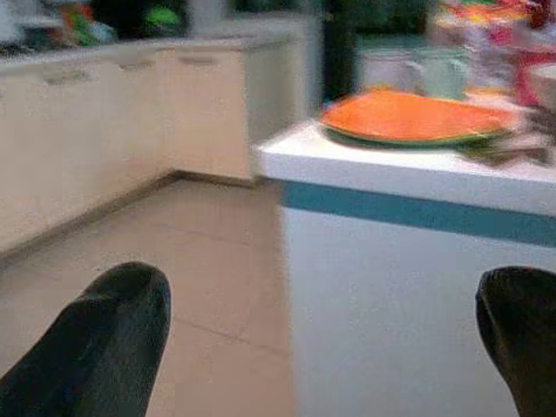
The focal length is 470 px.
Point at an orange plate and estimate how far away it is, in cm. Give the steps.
Position in the image: (348, 116)
Edge pixels: (328, 109), (505, 129)
Apparent size = √((505 - 328)² + (129 - 109)²) = 178 px
Physical size ≈ 22.5 cm
Distance = focal length · physical size / apparent size = 470 · 22.5 / 178 = 59.4 cm
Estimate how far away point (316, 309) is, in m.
0.664
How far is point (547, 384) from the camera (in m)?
0.078
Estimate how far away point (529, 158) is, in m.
0.489
